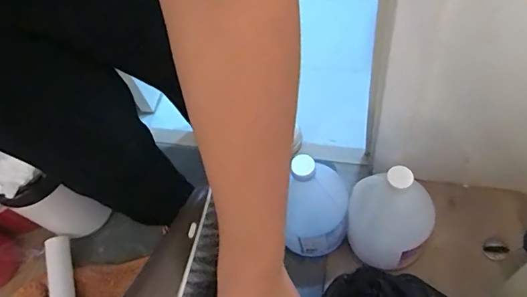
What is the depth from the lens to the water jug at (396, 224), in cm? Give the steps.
Opposite edges: (393, 166), (393, 269)
Physical span across the view ≈ 18.4 cm
Span in the image = 269 − 166 = 103 px
Focal length ≈ 410 px
Distance from the camera = focal length × physical span ÷ span in the image = 410 × 18.4 ÷ 103 = 73.2 cm
